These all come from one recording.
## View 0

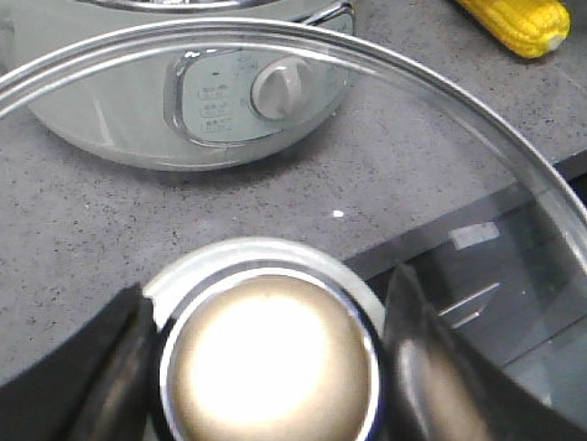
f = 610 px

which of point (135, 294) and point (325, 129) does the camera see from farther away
Point (325, 129)
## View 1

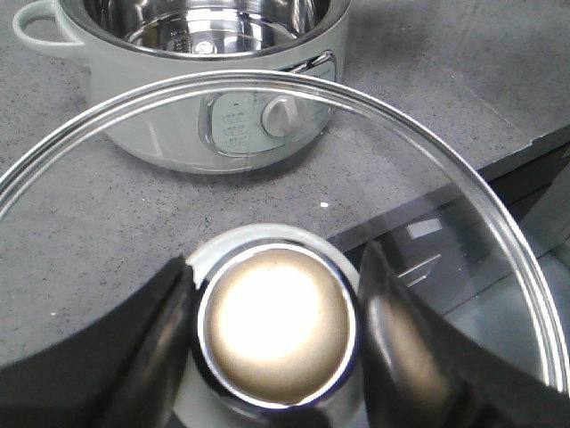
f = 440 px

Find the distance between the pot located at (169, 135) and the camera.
Approx. 345 millimeters
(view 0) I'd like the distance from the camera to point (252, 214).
Approx. 388 millimeters
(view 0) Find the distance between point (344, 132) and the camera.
Approx. 439 millimeters
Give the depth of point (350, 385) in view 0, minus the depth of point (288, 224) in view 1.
-270 millimeters
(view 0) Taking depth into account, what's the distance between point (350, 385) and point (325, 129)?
Approx. 346 millimeters
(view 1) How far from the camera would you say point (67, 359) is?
Approx. 70 millimeters
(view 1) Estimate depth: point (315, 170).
Approx. 419 millimeters
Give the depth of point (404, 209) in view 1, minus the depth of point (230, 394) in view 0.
296 millimeters
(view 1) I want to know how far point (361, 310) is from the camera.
Approx. 112 millimeters
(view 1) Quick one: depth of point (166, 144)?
Approx. 353 millimeters
